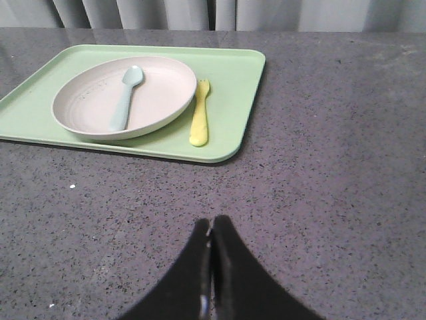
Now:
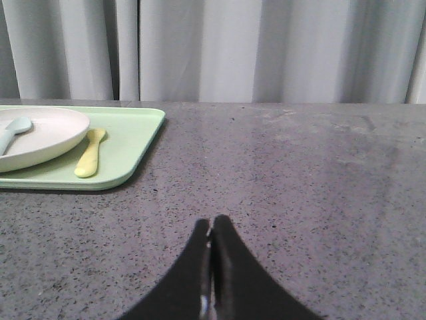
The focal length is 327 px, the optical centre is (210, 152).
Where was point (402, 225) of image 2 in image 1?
out of view
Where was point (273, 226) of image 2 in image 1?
[378, 223]
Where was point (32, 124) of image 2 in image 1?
[143, 74]
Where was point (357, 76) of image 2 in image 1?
out of view
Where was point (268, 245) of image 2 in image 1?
[371, 245]
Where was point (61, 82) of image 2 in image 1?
[158, 10]
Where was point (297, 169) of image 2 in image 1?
[410, 145]
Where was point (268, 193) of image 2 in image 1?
[375, 179]
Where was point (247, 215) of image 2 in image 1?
[352, 206]
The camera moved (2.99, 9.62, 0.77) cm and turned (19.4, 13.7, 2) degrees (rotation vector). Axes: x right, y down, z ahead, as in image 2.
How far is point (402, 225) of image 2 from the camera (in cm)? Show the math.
Match in image 1: out of view, so can't triangulate
Estimated depth ≈ 28.1 cm
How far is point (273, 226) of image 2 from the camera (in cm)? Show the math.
Match in image 1: (378, 223)
Lens distortion: small
Corrected for the turn = (378, 223) rotated by (-19.4, -13.7, -2) degrees = (308, 335)
Disparity in y = 335 - 226 = 109 px
Pixels from centre = 335 - 152 = 183 px
Depth = (focal length * move down - pixels from centre * move ahead) / disparity = (327 * 9.62 - 183 * 0.77) / 109 = (3145.74 - 140.91) / 109 = 3004.83 / 109 = 27.6 cm
